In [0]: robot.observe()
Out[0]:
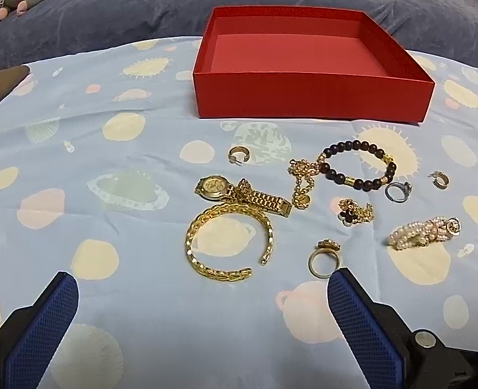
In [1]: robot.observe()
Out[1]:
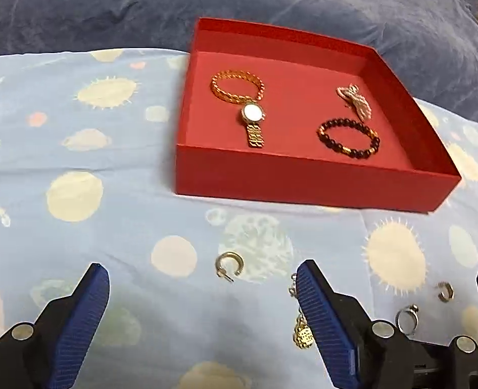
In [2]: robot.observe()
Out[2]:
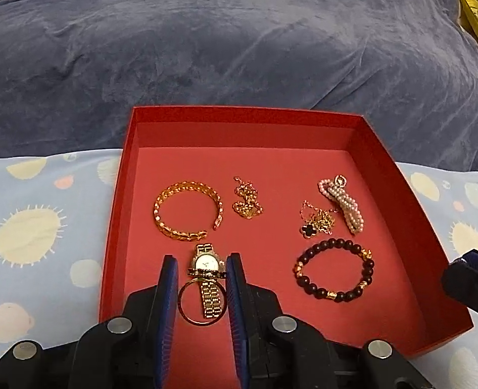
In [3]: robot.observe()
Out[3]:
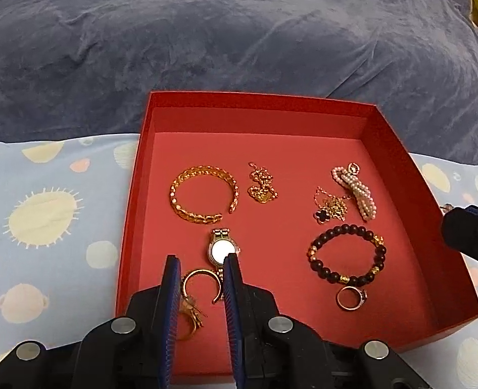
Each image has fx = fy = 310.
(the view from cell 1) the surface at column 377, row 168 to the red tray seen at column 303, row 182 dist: 5.5 centimetres.
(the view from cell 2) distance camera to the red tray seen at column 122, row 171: 21.9 centimetres.
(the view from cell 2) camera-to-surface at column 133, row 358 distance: 6.6 centimetres.
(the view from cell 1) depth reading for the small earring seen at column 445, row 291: 21.3 centimetres.
